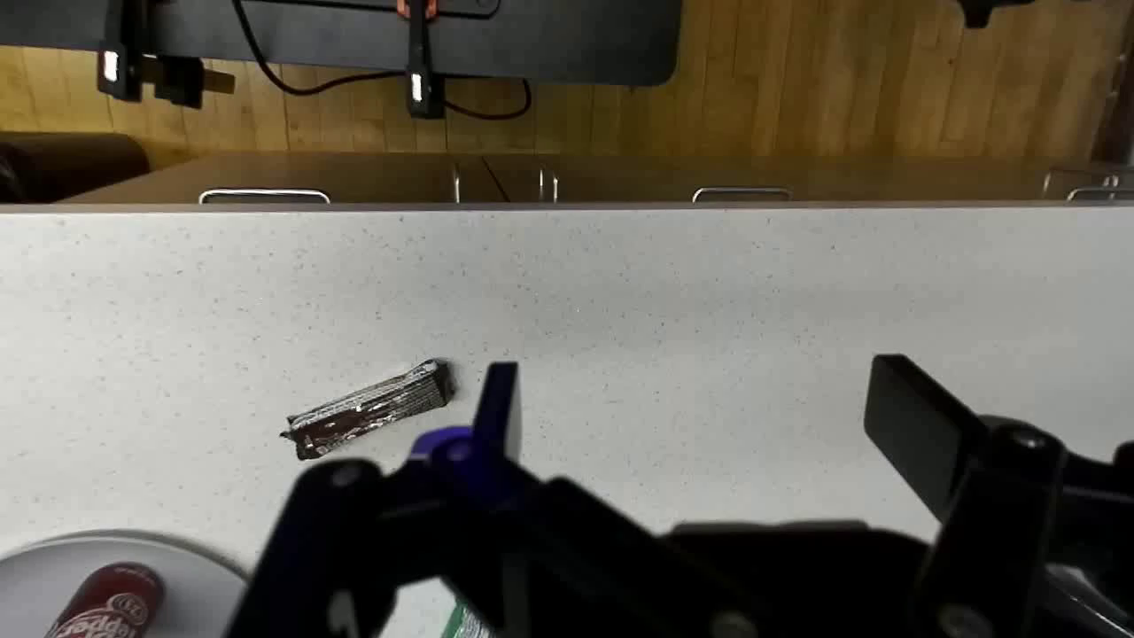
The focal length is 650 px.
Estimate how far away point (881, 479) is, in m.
0.63
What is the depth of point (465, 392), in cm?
51.1
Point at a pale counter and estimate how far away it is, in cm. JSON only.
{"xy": [638, 283], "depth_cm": 51.2}
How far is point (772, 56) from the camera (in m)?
1.46
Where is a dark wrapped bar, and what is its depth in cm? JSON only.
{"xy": [367, 411], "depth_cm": 47.2}
